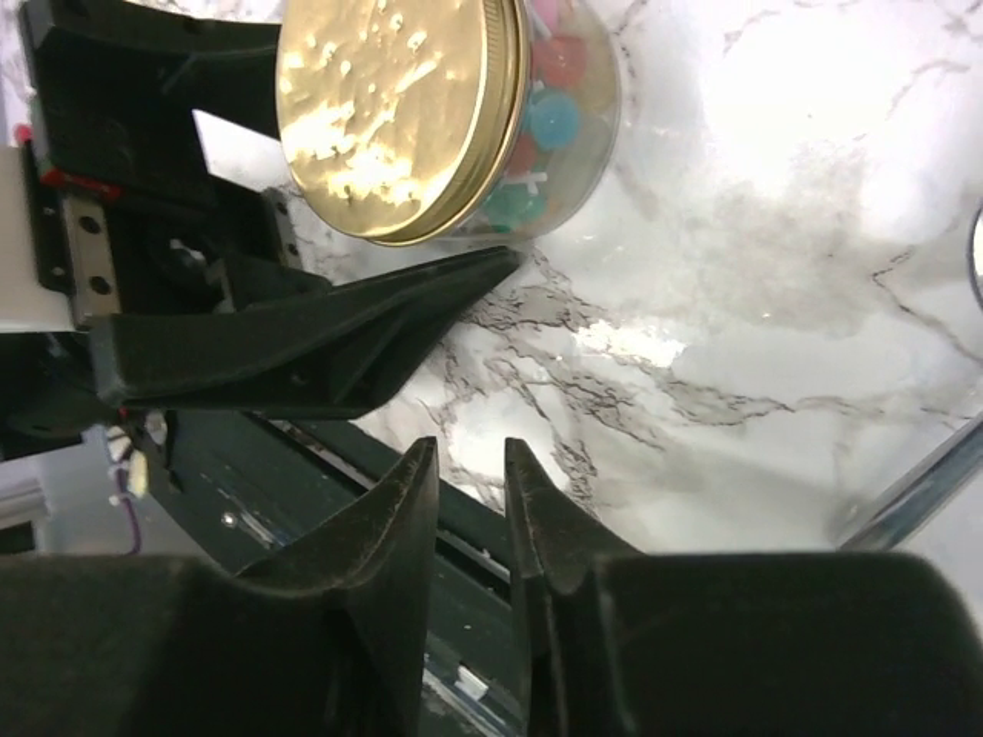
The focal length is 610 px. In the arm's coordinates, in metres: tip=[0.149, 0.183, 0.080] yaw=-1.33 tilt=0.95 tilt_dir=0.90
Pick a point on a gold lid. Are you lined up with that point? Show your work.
Gold lid: pixel (401, 92)
Spot straight below the gripper: (611, 402)
Offset right in the image ≈ -0.021 m
Offset up in the image ≈ 0.087 m
Image right, in the arm's axes = (cos(yaw), sin(yaw)) = (cos(-1.33), sin(-1.33)) = (0.238, -0.971)
Image up, in the arm's axes = (-sin(yaw), cos(yaw)) = (0.971, 0.238)
Move = offset right · image right + offset up · image up = -0.021 · (0.238, -0.971) + 0.087 · (0.971, 0.238) = (0.079, 0.041) m
Target = tip + move = (0.149, 0.183) + (0.079, 0.041) = (0.228, 0.224) m
Length of the move = √(0.079² + 0.041²) = 0.089 m
Lined up (within 0.02 m)? 0.089 ≥ 0.02, so no
